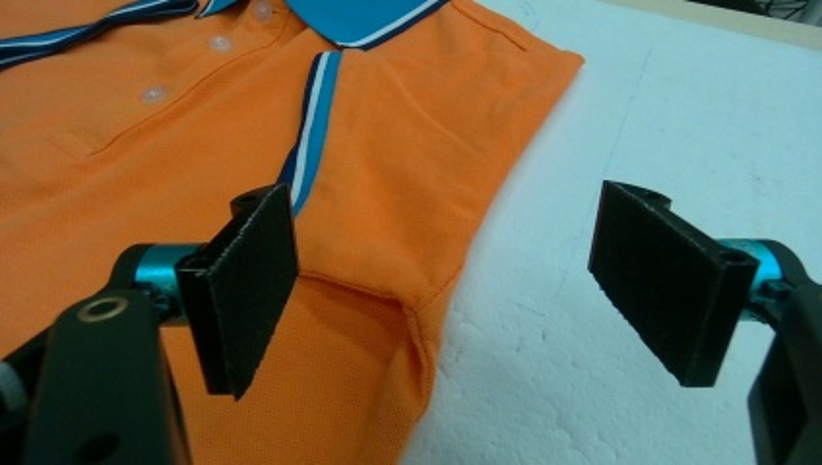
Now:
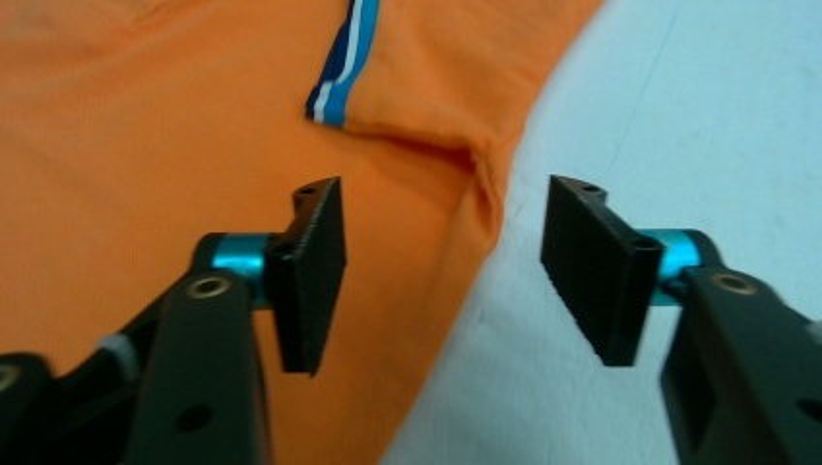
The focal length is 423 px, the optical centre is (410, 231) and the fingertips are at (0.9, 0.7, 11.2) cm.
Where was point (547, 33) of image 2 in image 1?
[491, 155]
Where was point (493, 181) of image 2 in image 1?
[423, 337]
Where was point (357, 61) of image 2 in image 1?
[301, 193]
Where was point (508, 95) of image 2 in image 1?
[447, 231]
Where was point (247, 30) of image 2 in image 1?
[199, 157]
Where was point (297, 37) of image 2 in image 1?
[248, 163]
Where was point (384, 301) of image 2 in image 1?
out of view
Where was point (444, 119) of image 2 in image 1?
[378, 266]
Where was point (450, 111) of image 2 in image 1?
[385, 255]
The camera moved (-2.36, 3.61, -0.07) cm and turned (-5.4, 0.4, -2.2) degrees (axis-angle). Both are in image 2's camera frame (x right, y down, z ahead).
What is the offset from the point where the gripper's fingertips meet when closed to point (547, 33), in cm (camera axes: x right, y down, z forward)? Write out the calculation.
In image 1: (491, 155)
Lens distortion: small
Corrected for the turn = (491, 155) rotated by (5.4, -0.4, 2.2) degrees = (493, 116)
Disparity in y = 116 - 33 = 83 px
Pixels from centre = 116 - 231 = -115 px
Depth = (focal length * move down - pixels from centre * move ahead) / disparity = (423 * 3.61 - (-115) * (-0.07)) / 83 = (1527.03 - 8.05) / 83 = 1518.98 / 83 = 18.3 cm
Right of the camera: about 6.0 cm
Down from the camera: about -8.7 cm
Offset = (right, down, depth) - fingertips = (6.0, -8.7, 18.3) - (0.9, 0.7, 11.2) = (5.1, -9.4, 7.1) cm
Is that point where the fingertips would close? no
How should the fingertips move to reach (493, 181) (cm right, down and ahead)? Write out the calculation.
In image 1: (423, 337)
Lens distortion: small
Corrected for the turn = (423, 337) rotated by (5.4, -0.4, 2.2) degrees = (417, 296)
Disparity in y = 296 - 181 = 115 px
Pixels from centre = 296 - 231 = 65 px
Depth = (focal length * move down - pixels from centre * move ahead) / disparity = (423 * 3.61 - 65 * (-0.07)) / 115 = (1527.03 - (-4.55)) / 115 = 1531.58 / 115 = 13.3 cm
Right of the camera = (x - centre x) * depth / focal length = (493 - 410) * 13.3 / 423 = 2.6 cm
Down from the camera = (y - centre y) * depth / focal length = (181 - 231) * 13.3 / 423 = -1.6 cm
Offset = (right, down, depth) - fingertips = (2.6, -1.6, 13.3) - (0.9, 0.7, 11.2) = (1.7, -2.3, 2.1) cm
Is that point where the fingertips would close? no
